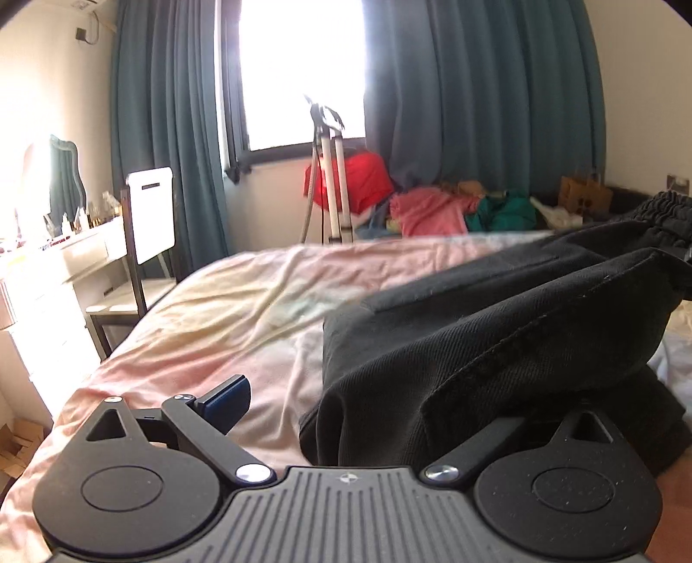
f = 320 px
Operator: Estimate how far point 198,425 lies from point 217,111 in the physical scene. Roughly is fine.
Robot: roughly 186 centimeters
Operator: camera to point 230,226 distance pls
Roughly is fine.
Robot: roughly 174 centimeters
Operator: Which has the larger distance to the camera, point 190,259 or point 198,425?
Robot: point 190,259
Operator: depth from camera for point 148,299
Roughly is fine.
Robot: roughly 120 centimeters
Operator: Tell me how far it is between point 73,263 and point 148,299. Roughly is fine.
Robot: roughly 39 centimeters
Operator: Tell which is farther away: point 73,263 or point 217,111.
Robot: point 217,111
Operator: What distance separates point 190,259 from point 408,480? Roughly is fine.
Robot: roughly 188 centimeters
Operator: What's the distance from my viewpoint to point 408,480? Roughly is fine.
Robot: roughly 6 centimeters
